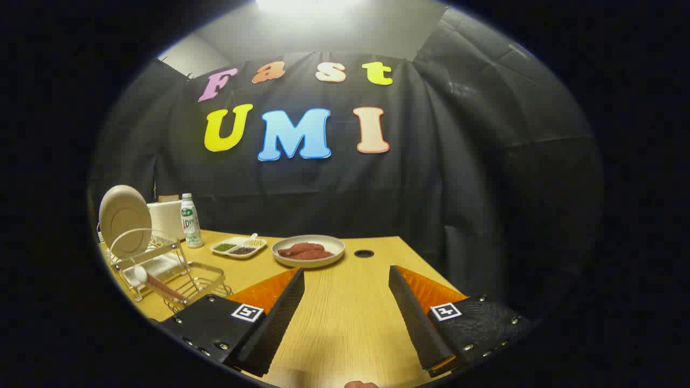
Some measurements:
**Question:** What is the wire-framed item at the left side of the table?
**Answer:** A dish rack

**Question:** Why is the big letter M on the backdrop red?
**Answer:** The big letter M is blue, not red.

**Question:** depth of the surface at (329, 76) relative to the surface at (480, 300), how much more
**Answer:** by 70.7 cm

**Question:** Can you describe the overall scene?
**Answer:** A wooden table stands in front of a black cloth backdrop decorated with colourful letters. On the table are a dish rack, a bottle, and dishes holding food or food-like items. Two black and orange gripper fingers reach in from the bottom of the view.

